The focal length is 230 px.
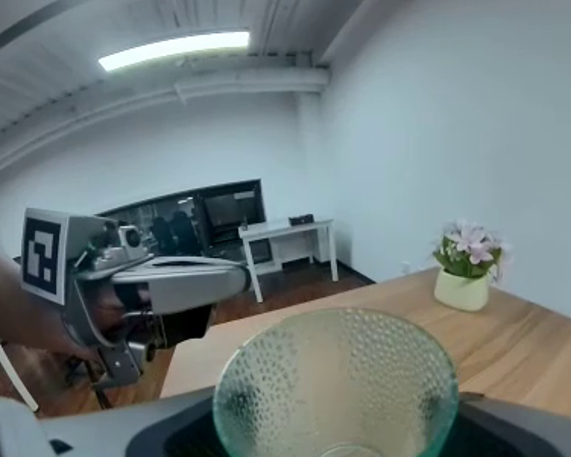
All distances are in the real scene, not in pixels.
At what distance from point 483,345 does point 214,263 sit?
1.360 ft

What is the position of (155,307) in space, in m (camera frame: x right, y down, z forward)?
(-0.099, 0.054, 0.159)

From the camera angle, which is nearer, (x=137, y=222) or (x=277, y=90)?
(x=277, y=90)

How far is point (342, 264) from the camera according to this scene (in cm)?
298.0

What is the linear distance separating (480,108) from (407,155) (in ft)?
2.020

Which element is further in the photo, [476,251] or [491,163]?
[491,163]

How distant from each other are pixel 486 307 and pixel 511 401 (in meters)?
0.265

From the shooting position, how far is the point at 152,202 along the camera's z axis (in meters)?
3.129

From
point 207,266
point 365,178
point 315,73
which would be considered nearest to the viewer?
point 207,266

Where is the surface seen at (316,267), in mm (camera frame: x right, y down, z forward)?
(434, 556, 3208)

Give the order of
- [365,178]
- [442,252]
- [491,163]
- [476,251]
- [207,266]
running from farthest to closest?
1. [365,178]
2. [491,163]
3. [442,252]
4. [476,251]
5. [207,266]

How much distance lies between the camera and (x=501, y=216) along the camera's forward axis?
785mm

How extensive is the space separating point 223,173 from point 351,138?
69.31 inches

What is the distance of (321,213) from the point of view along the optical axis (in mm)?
3065

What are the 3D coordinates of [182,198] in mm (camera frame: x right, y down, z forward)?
(-1403, -440, 3188)

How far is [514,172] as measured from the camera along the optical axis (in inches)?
27.72

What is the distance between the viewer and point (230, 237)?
349.4 cm

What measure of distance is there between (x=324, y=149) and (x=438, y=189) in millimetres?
1893

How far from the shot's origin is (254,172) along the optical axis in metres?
3.220

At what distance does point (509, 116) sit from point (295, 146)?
8.933ft

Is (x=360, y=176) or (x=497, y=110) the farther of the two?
(x=360, y=176)

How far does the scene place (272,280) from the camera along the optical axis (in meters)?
3.081

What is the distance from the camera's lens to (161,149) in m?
3.013
